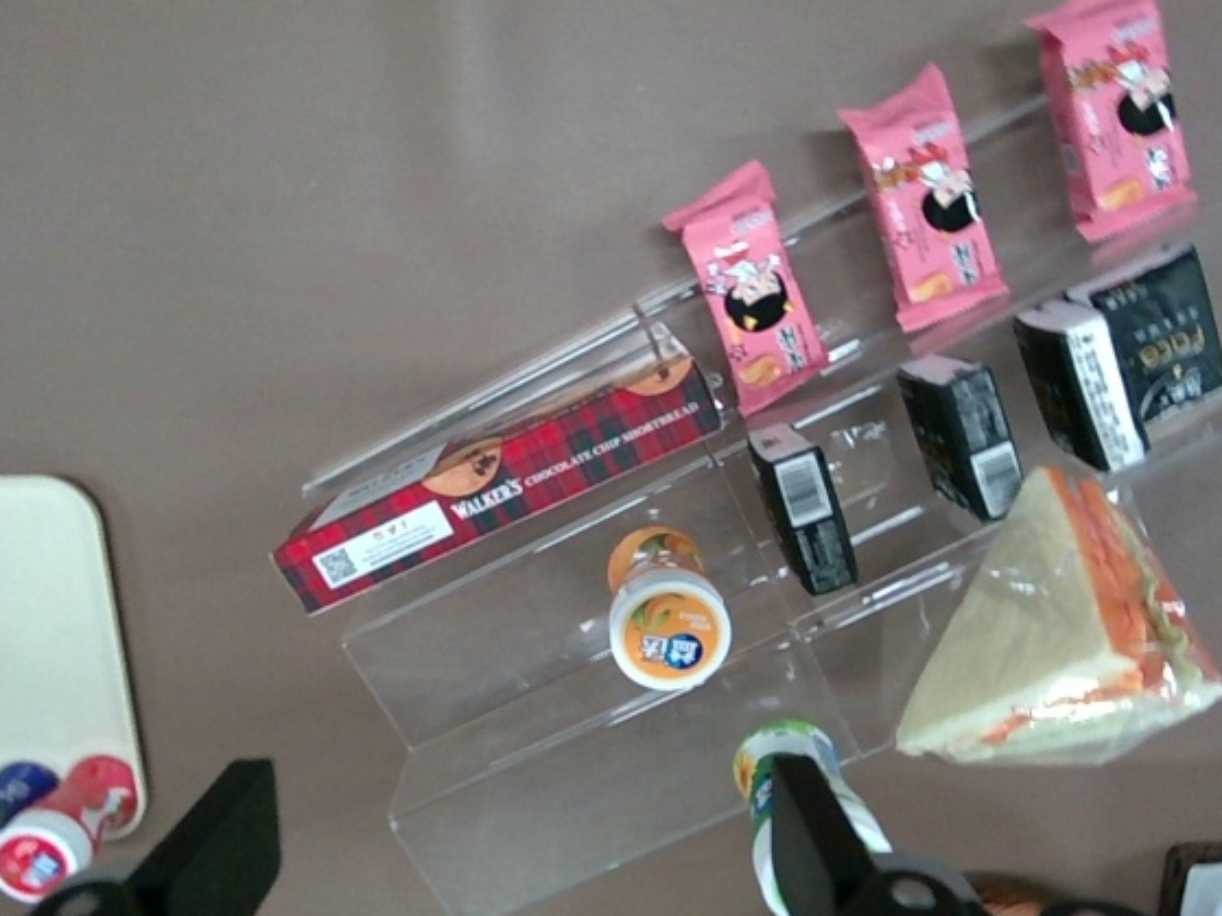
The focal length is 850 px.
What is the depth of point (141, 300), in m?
0.517
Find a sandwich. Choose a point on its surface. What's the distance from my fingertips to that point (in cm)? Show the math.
Where the fingertips would meet: pixel (531, 765), depth: about 15.5 cm
Sandwich: pixel (1067, 659), depth: about 30.7 cm
Forward = object depth - fingertip depth = 30.7 - 15.5 = 15.2 cm
Right of the fingertips: about 18.8 cm
Down from the fingertips: about 1.4 cm
Straight-line distance = sqrt(forward^2 + right^2 + down^2) = sqrt(15.2^2 + 18.8^2 + 1.4^2) = 24.2 cm
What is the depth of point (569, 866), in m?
0.440
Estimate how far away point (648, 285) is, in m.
0.514
